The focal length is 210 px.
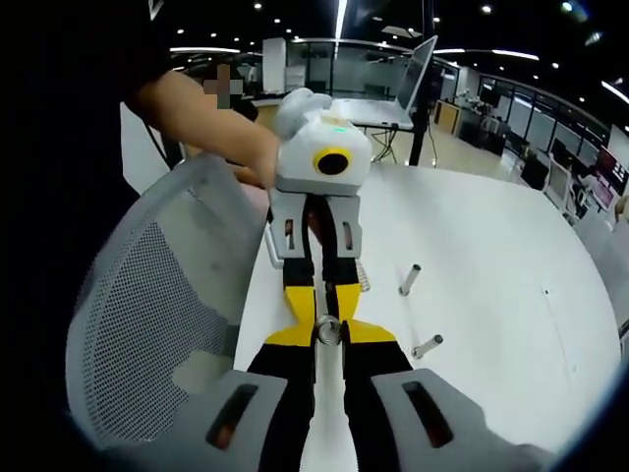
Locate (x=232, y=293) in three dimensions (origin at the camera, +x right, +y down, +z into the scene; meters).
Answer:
(-0.131, 0.090, 0.274)

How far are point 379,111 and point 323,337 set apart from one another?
583 mm

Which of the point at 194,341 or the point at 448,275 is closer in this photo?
the point at 194,341

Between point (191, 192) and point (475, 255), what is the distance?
19.38 inches

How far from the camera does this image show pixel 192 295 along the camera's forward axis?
21.4 cm

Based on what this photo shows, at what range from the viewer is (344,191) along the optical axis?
17.4cm

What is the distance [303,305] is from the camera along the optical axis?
0.15 metres

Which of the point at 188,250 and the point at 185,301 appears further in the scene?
the point at 188,250

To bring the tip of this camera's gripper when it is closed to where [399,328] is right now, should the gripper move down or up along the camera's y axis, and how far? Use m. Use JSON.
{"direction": "down", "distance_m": 0.064}

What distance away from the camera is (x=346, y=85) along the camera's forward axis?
4.42 m

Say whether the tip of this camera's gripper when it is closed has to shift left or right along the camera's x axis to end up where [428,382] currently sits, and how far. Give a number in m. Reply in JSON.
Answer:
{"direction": "right", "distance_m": 0.029}

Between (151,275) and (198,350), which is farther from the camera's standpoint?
(198,350)

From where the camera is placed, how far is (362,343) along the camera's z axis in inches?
3.21

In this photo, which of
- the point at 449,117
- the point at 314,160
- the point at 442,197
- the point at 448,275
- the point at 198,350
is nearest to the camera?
the point at 314,160

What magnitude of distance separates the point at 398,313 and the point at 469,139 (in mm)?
5341

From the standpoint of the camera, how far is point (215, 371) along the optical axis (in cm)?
19.8

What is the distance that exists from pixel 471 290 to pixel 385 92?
18.666 ft

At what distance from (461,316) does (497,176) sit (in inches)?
150.51

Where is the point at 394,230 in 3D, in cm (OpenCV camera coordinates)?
(13.4, -0.2, 37.4)

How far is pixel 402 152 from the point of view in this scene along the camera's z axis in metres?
2.65

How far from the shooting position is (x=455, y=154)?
3.04 metres

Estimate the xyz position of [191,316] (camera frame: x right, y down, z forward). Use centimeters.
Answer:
(-16.2, 10.4, 20.3)

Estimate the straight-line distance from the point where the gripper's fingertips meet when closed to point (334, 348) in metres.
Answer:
0.12

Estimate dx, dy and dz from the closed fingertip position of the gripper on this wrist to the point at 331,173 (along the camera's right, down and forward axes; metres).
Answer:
(0.003, -0.105, 0.026)

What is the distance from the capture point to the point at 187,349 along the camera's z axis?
180mm

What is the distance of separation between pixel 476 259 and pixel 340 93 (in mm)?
5672

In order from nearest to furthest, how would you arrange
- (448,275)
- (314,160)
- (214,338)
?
1. (314,160)
2. (214,338)
3. (448,275)
